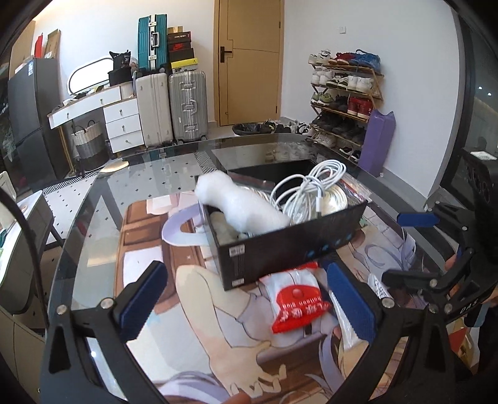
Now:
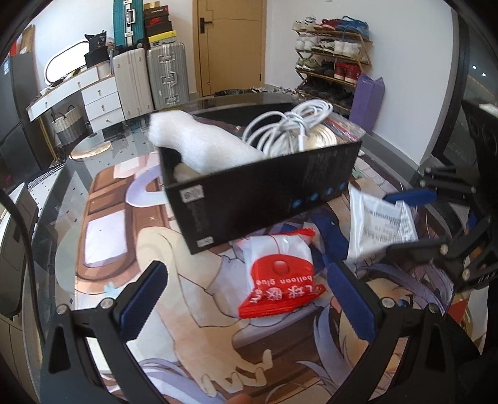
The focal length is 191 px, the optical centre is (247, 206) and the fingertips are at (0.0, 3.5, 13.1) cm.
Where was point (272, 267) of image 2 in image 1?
[292, 294]
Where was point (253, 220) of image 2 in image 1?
[276, 266]
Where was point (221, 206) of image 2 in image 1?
[255, 258]
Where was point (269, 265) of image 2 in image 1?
[289, 293]
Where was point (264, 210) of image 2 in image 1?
[285, 259]
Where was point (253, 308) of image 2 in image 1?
[282, 325]
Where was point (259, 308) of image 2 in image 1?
[286, 325]
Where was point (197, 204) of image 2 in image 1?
[239, 257]
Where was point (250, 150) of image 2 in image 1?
[280, 216]
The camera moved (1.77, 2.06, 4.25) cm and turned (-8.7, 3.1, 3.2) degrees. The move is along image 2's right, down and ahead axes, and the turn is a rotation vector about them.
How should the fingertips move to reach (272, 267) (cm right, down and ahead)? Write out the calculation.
In image 1: (292, 294)
Lens distortion: too large to triangulate
Estimated depth ≈ 12.5 cm
Right of the camera ≈ 1.7 cm
Down from the camera ≈ 4.2 cm
Offset = (right, down, depth) - fingertips = (1.7, 4.2, 12.5) - (0.0, 3.5, 13.1) = (1.7, 0.7, -0.6) cm
Is that point where the fingertips would close? yes
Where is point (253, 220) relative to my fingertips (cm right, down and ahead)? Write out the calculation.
In image 1: (276, 266)
Lens distortion: too large to triangulate
Estimated depth ≈ 15.9 cm
Right of the camera = (x - centre x) · depth / focal length = (253 - 247) · 15.9 / 191 = 0.5 cm
Down from the camera = (y - centre y) · depth / focal length = (220 - 206) · 15.9 / 191 = 1.2 cm
Offset = (right, down, depth) - fingertips = (0.5, 1.2, 15.9) - (0.0, 3.5, 13.1) = (0.5, -2.3, 2.8) cm
Is that point where the fingertips would close? no
